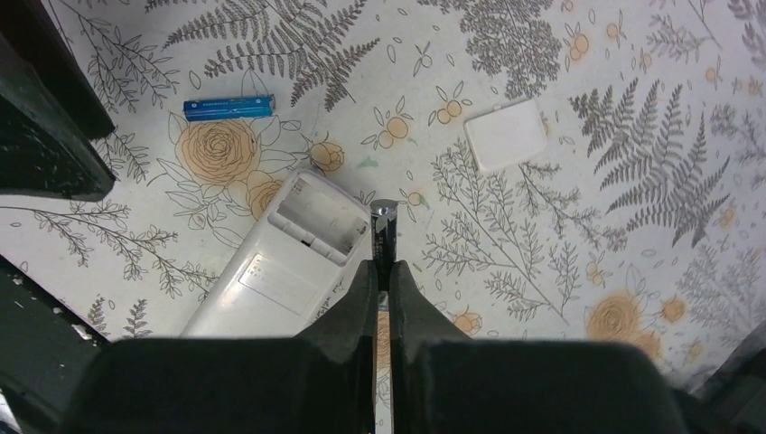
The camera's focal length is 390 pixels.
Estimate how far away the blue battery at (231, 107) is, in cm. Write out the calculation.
Physical size ~ 4.3 cm
Endpoints: (183, 111), (272, 105)
Size in the image = sqrt((272 - 183)**2 + (111 - 105)**2) = 89 px
Distance = focal length * physical size / size in the image = 390 * 4.3 / 89 = 18.8 cm
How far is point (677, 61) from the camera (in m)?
0.264
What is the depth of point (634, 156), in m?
0.268
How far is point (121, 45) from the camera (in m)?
0.189
